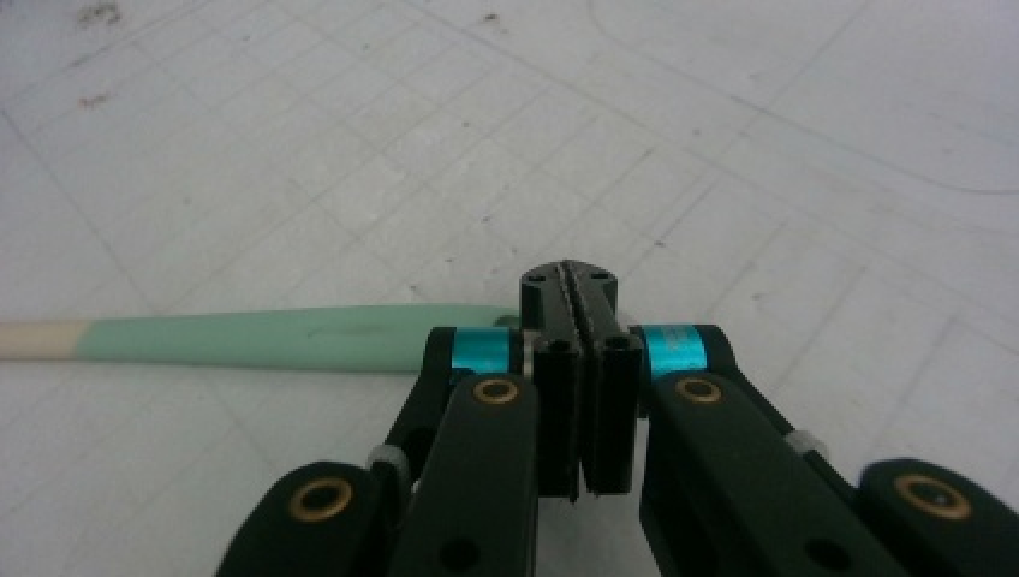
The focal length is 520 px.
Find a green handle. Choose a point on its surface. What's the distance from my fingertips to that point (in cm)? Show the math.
Where the fingertips would meet: at (550, 318), depth ≈ 11.2 cm
Green handle: at (289, 337), depth ≈ 11.6 cm
Ahead = object depth − fingertip depth = 11.6 − 11.2 = 0.4 cm
Right of the fingertips ≈ -5.8 cm
Down from the fingertips ≈ 0.5 cm
Total distance = √(ahead² + right² + down²) = √(0.4² + (-5.8)² + 0.5²) = 5.8 cm
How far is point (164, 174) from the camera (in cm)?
15.3
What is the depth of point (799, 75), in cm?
15.3
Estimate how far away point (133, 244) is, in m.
0.140
